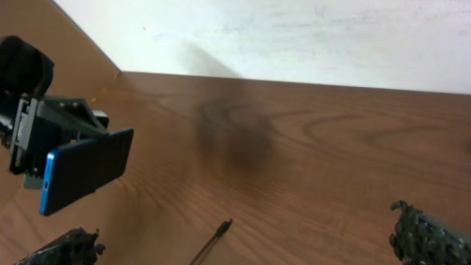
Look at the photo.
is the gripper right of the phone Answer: yes
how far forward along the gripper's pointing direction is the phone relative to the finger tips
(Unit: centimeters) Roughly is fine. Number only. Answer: 23
